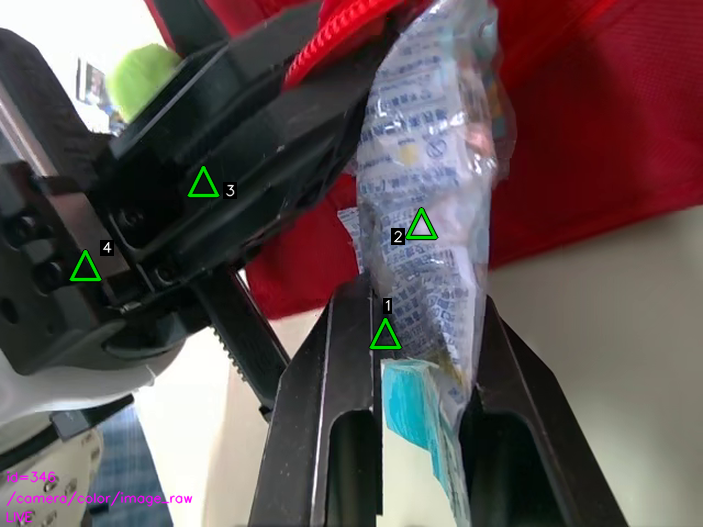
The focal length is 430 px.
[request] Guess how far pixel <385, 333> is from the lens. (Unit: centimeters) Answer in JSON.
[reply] {"value_cm": 8}
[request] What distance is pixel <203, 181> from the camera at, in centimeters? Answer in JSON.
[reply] {"value_cm": 8}
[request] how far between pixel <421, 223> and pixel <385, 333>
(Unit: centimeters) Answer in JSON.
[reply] {"value_cm": 2}
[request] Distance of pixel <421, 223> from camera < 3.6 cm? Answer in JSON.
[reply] {"value": false}
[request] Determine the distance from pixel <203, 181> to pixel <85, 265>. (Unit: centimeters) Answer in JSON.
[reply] {"value_cm": 3}
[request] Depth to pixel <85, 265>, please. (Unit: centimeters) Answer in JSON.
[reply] {"value_cm": 8}
